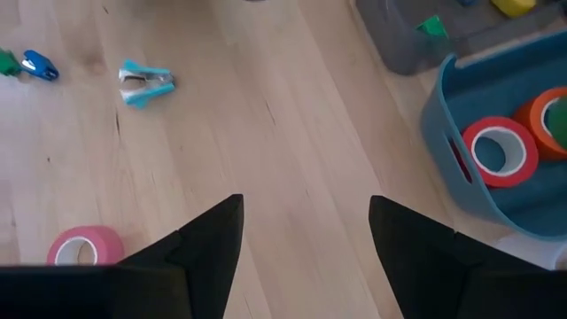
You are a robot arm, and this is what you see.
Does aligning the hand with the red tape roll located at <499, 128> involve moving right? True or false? true
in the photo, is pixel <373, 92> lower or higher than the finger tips higher
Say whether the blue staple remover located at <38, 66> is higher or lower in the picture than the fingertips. higher
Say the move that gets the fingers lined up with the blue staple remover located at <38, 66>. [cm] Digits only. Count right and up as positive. (-28.9, 3.9)
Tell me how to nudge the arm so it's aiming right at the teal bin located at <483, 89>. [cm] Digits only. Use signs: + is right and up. (18.6, 2.1)
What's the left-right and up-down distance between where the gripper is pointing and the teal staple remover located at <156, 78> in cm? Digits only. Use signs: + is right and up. (-14.8, 2.8)
